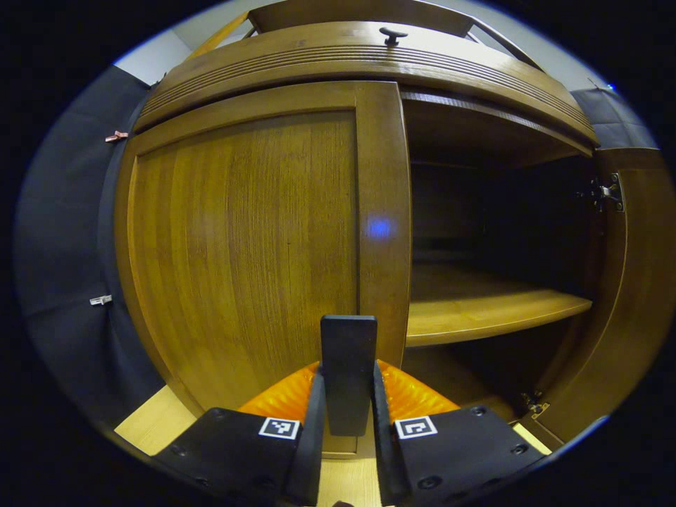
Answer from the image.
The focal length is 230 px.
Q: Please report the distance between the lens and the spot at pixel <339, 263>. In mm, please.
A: 146mm
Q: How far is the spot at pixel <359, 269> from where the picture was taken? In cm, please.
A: 14.5cm
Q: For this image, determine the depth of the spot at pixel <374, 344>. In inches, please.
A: 4.4in
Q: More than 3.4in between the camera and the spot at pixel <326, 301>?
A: Yep
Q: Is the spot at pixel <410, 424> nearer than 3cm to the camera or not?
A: Nope
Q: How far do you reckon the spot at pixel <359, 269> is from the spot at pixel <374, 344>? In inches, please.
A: 2.2in
